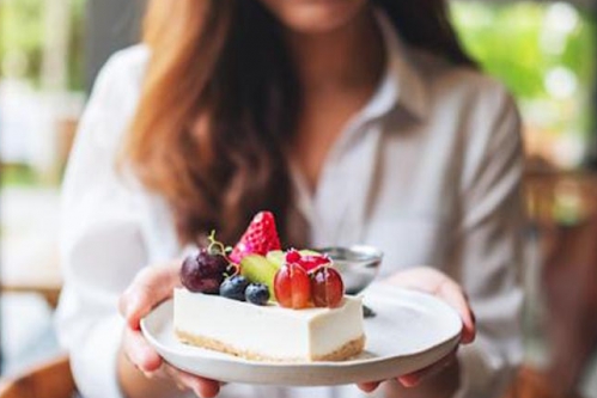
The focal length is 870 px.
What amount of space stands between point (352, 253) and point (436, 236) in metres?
0.23

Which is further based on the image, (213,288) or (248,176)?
(248,176)

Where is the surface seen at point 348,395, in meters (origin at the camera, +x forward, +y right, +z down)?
(0.73, 0.04, 0.16)

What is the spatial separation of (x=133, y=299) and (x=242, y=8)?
30 cm

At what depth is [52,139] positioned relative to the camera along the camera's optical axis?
208 cm

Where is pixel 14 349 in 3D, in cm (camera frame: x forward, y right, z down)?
(149, -49, 26)

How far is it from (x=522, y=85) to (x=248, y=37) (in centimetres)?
618

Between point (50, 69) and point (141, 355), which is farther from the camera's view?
point (50, 69)

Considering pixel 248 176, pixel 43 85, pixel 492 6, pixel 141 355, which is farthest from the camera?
pixel 492 6

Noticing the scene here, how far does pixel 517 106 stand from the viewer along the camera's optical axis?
0.84 metres

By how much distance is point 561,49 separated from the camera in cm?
715

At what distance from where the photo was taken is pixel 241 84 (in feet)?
2.48

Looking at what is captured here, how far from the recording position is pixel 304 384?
43cm

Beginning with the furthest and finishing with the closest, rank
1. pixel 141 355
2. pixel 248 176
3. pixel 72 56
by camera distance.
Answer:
pixel 72 56 → pixel 248 176 → pixel 141 355

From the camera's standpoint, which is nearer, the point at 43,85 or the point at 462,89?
the point at 462,89

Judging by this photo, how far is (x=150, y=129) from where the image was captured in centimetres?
74

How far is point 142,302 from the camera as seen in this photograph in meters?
0.52

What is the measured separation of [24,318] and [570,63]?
20.9 ft

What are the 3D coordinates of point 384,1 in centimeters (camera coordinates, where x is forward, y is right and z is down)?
(82, 8, -18)

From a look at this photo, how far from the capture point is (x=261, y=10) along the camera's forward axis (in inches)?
28.6

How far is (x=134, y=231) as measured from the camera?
735 mm

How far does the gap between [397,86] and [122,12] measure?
20.8 inches

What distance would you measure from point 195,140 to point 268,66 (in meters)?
0.09
